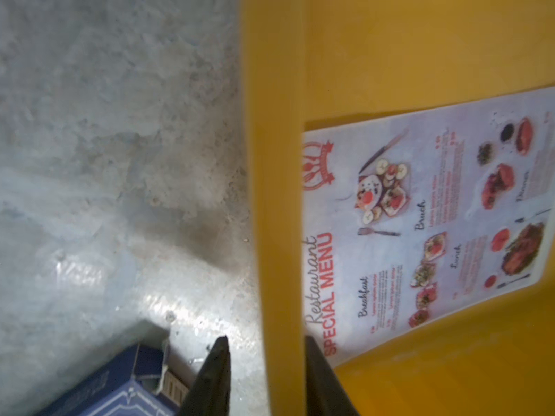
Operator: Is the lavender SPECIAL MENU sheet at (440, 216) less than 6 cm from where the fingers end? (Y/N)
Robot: N
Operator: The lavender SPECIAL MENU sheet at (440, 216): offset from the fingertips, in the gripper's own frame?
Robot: 109 mm to the right, then 21 mm up, then 65 mm forward
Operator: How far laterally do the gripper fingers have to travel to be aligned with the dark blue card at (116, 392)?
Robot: 66 mm to the left
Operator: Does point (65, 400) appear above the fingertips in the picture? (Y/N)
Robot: N
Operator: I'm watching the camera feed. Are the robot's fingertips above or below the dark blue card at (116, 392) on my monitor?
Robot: above
